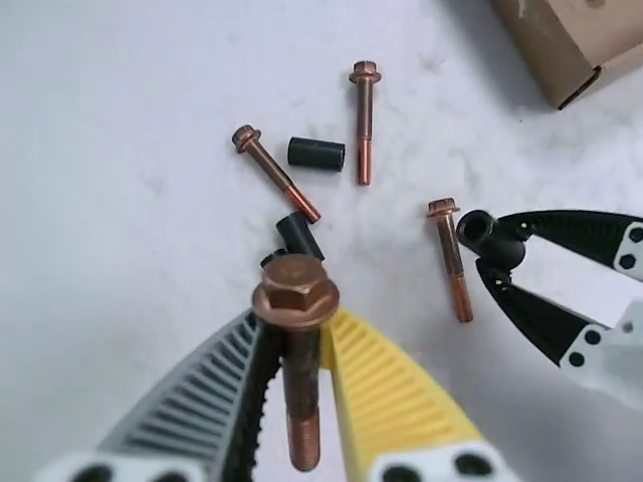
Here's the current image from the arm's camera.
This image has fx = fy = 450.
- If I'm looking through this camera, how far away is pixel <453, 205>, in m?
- Close to 0.271 meters.
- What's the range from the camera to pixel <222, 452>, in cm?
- Looks like 7.9 centimeters.
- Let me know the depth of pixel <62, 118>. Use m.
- 0.316 meters.
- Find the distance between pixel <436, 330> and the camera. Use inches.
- Close to 11.0 inches.
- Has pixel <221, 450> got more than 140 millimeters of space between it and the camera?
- no
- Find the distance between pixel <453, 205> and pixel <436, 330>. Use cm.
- Looks like 7.8 centimeters.
